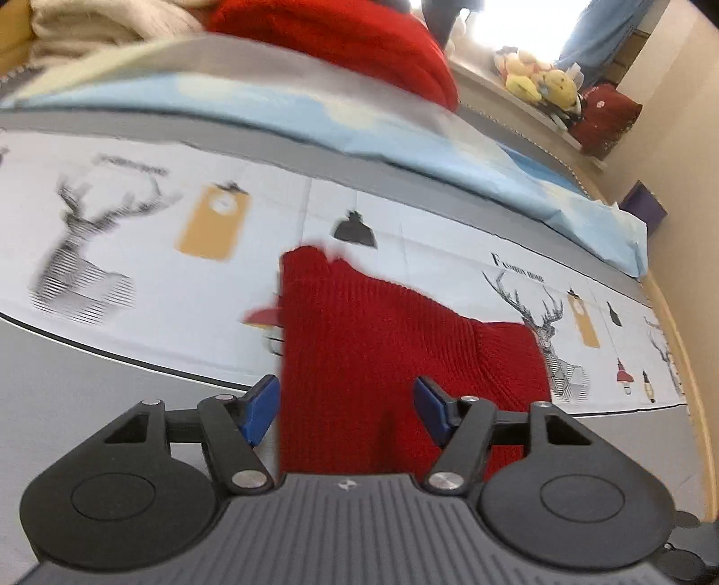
<question>For the sheet at column 134, row 288 and the light blue quilt at column 314, row 117, which is farther from the camera?</question>
<answer>The light blue quilt</answer>
<question>Report the depth value at point column 540, row 312. I need it in inches. A rough figure will do.</question>
<answer>18 in</answer>
<question>Point column 99, row 328 and point column 167, row 174: which of them is farther from the lens?</question>
<answer>Point column 167, row 174</answer>
<question>which one is more distant point column 238, row 78 or point column 171, row 201</question>
<answer>Point column 238, row 78</answer>
<question>How far is it from point column 256, row 100 over to the sheet at column 134, row 288? I need it in inches. A rough figure will do.</question>
<answer>17 in</answer>
<question>Determine whether point column 574, row 438 is positioned at a distance of less than 1.6 in from the camera.</question>
<answer>No</answer>
<question>Let me know the depth of point column 256, row 100. I need it in inches. A rough figure will do.</question>
<answer>20 in</answer>
